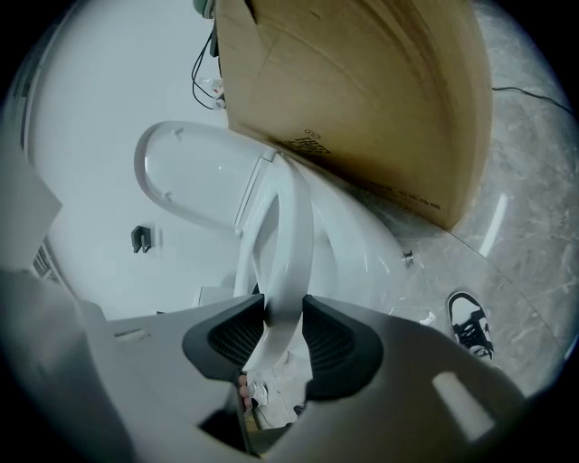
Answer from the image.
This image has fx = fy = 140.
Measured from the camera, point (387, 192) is 38.5 centimeters away.
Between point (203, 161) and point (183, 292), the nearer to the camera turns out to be point (203, 161).
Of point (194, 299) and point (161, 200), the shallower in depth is point (161, 200).
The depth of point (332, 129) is 18.4 centimeters.
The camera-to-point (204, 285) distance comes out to 108.0 centimeters.
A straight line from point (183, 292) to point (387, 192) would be 163.8 centimeters long.
